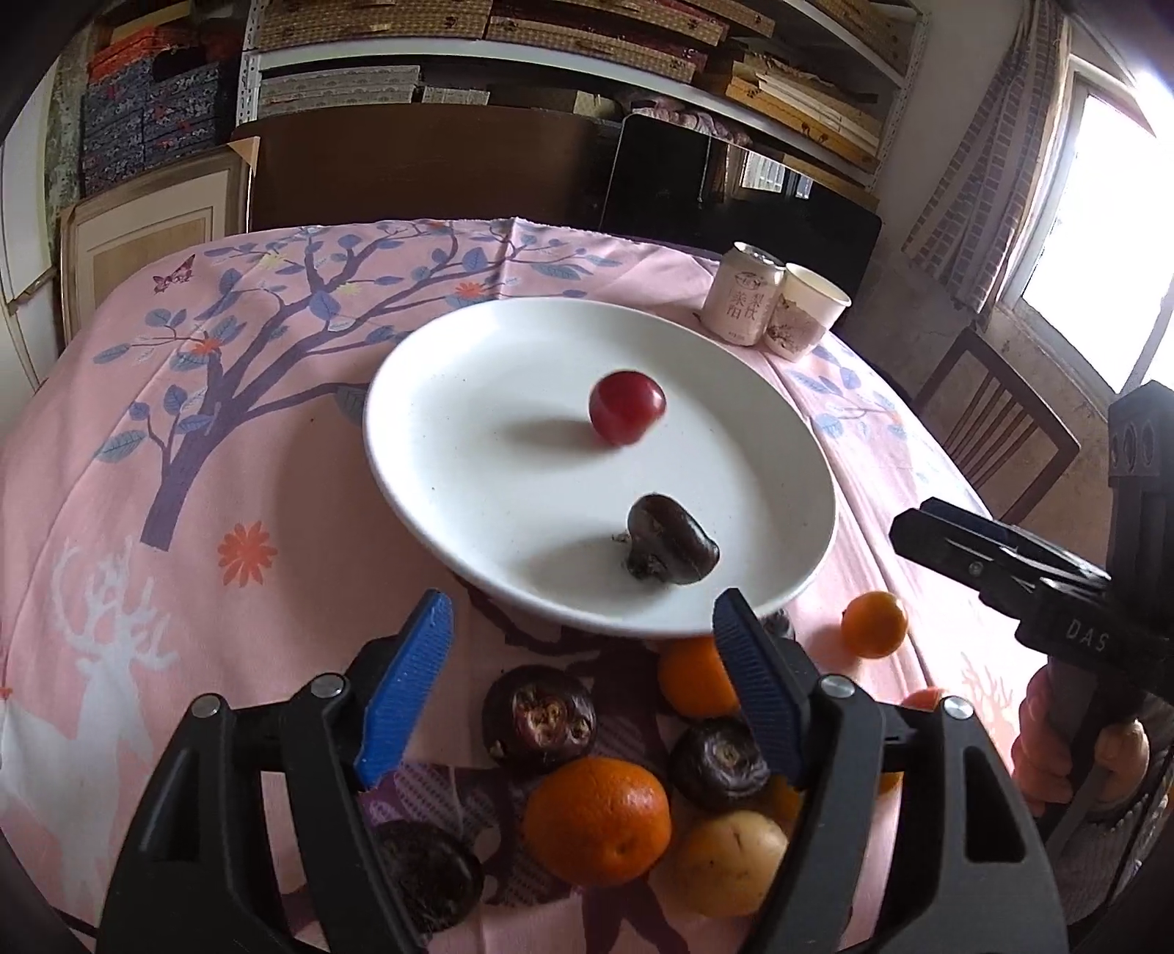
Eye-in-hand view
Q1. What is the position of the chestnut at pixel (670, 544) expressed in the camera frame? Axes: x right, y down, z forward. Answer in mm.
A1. [35, 24, 172]

